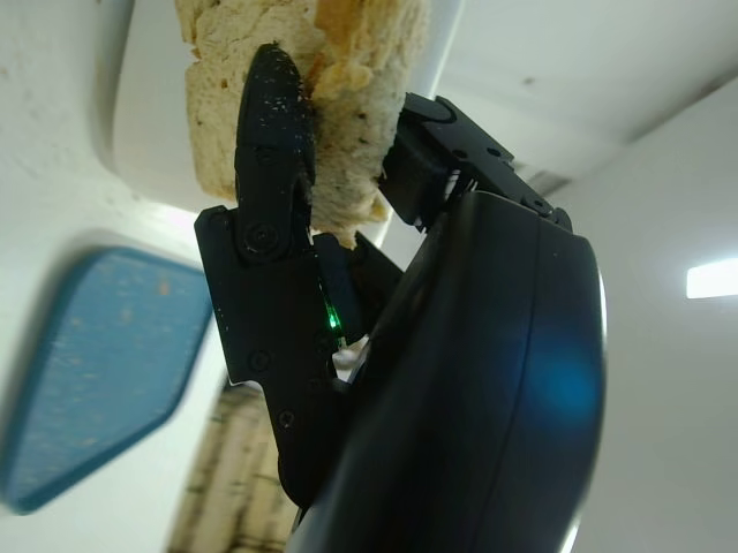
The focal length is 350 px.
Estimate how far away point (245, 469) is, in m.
2.831
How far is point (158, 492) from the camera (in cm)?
43.7
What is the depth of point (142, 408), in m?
0.321
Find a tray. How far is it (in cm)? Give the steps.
Pixel: (98, 369)
Opposite edges: (58, 495), (153, 255)
Size in pixels = sqrt((153 - 58)^2 + (495 - 255)^2) = 258 px
True size: about 16.9 cm
Distance from the camera = focal length * true size / size in pixels = 350 * 16.9 / 258 = 22.9 cm
